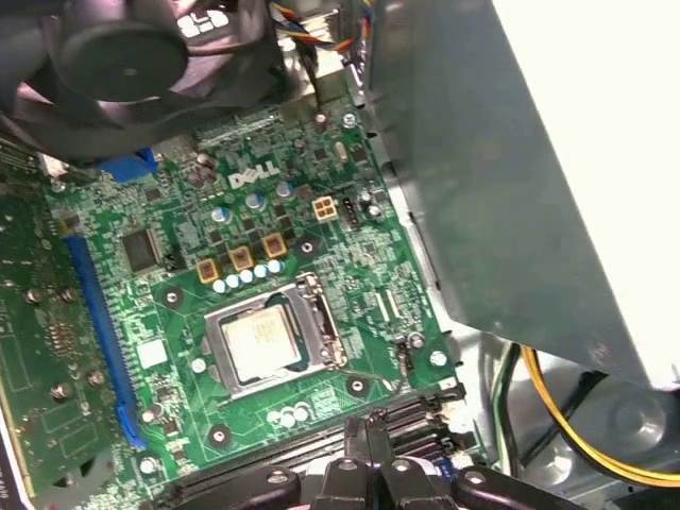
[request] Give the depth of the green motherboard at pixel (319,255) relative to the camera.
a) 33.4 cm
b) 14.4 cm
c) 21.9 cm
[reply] c)
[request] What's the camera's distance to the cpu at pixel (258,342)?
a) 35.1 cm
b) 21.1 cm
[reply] b)
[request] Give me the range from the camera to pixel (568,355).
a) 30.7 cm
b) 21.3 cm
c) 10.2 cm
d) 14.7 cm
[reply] c)
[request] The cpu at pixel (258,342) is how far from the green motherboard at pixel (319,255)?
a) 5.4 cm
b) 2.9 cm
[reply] a)
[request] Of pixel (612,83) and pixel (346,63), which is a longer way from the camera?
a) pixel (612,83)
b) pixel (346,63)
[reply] b)
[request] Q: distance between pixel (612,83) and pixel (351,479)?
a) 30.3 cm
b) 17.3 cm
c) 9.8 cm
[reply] c)
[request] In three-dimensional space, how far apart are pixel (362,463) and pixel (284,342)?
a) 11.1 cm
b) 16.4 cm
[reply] a)
